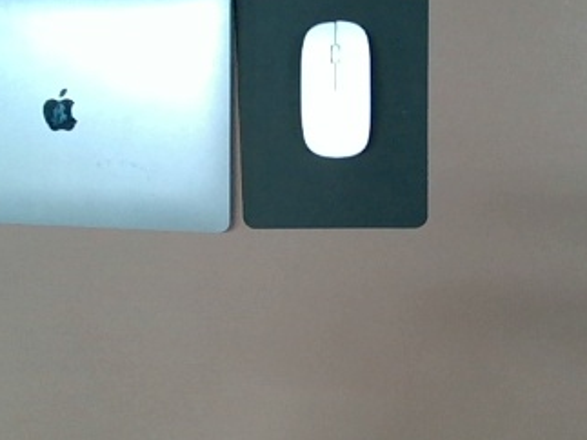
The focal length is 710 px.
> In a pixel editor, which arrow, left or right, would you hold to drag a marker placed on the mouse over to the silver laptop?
left
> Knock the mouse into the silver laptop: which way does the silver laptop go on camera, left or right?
left
